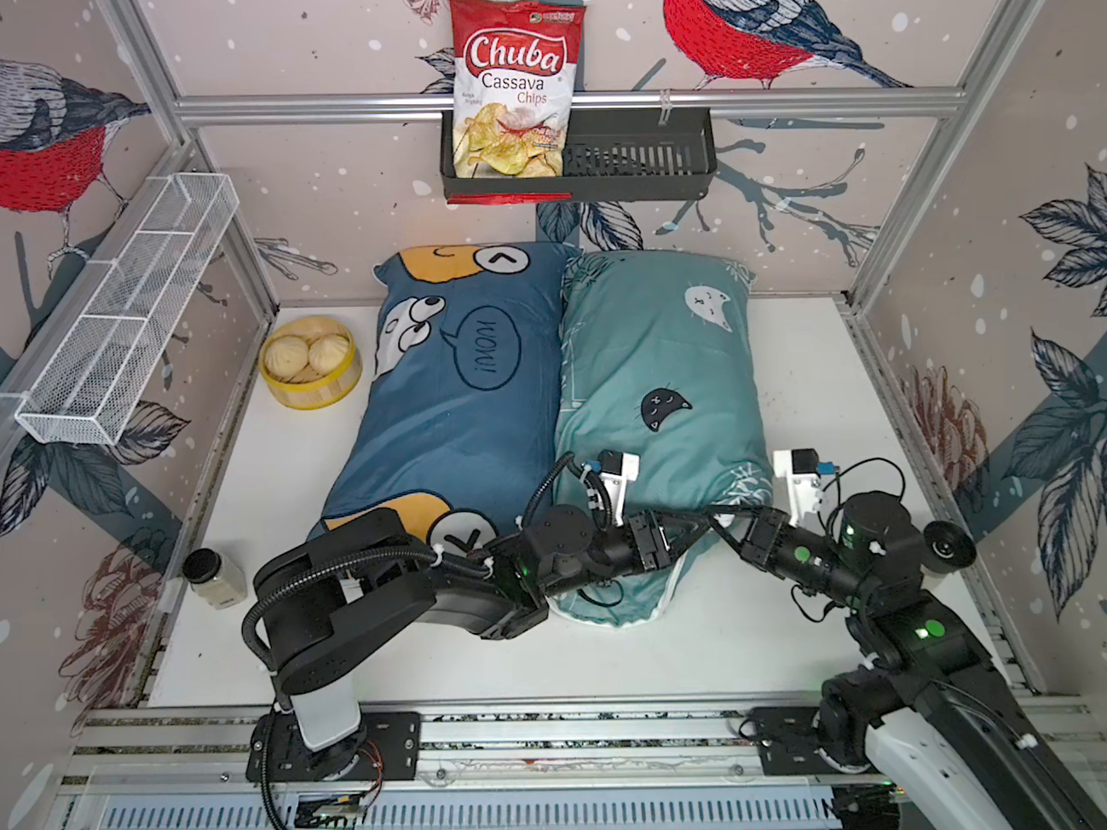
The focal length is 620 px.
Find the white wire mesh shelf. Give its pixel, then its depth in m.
(74, 397), 0.706 m
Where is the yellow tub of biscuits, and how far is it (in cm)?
(308, 363), 108.6 cm
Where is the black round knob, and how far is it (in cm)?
(943, 546), 78.9 cm
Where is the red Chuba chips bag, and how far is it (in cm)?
(517, 64), 84.2 cm
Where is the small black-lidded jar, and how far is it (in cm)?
(203, 563), 80.0 cm
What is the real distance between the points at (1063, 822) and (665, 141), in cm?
87.1
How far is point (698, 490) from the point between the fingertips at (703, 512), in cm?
4.9
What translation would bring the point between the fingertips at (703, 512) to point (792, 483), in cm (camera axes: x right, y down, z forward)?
8.7, -4.6, -5.0
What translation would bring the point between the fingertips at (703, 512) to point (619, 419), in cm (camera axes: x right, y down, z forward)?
-8.6, -10.0, 12.3
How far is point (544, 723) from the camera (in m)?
0.775
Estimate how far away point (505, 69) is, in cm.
84.4
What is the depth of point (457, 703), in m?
0.792
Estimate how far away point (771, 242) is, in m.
1.199
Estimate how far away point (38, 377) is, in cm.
66.0
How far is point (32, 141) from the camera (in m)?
0.718
